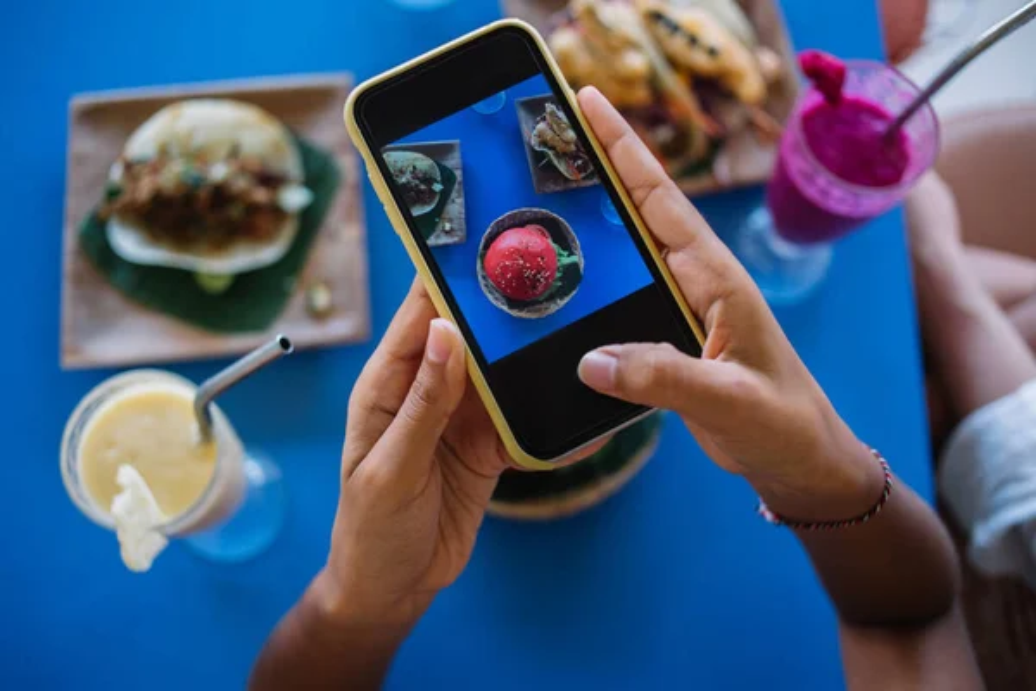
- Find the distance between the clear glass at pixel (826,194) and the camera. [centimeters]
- about 56.3 cm
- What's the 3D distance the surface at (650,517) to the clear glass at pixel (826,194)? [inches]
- about 7.4 in
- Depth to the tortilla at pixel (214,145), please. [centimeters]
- about 63.0 cm
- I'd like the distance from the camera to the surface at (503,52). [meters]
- about 0.474 m
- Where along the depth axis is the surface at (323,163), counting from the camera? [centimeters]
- about 62.6 cm
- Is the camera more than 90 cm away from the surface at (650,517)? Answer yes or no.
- no
